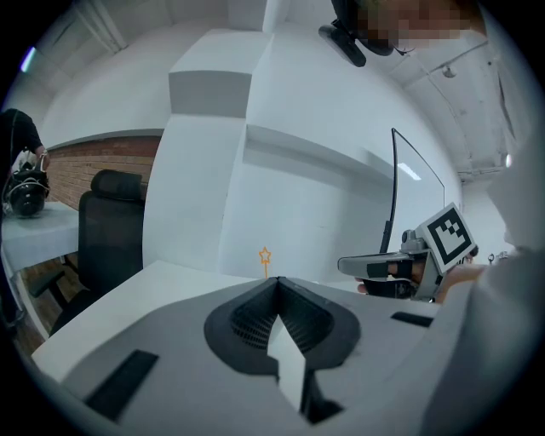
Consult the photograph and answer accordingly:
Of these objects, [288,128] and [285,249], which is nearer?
[288,128]

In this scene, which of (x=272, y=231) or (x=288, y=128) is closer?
(x=288, y=128)

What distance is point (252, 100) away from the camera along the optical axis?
49.0 centimetres

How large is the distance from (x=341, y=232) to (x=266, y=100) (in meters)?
0.928

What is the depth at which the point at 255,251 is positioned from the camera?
73.2 cm

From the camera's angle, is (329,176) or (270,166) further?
(329,176)

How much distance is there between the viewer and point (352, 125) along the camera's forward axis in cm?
63.6

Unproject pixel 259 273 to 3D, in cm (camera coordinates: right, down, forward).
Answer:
(-9.0, 35.4, 74.3)

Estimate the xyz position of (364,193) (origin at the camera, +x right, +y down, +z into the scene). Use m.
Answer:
(0.687, -0.169, 0.848)

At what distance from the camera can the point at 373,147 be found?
2.202ft

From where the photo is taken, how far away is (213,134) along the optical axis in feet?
1.586

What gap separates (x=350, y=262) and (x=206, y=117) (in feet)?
2.460

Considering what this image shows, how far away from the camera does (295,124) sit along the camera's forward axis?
570 mm

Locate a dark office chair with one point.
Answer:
(111, 235)

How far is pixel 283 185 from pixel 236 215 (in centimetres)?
32.4

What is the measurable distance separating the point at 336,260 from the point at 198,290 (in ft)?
2.771

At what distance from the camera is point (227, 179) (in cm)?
50.5

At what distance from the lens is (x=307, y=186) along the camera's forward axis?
0.765 m
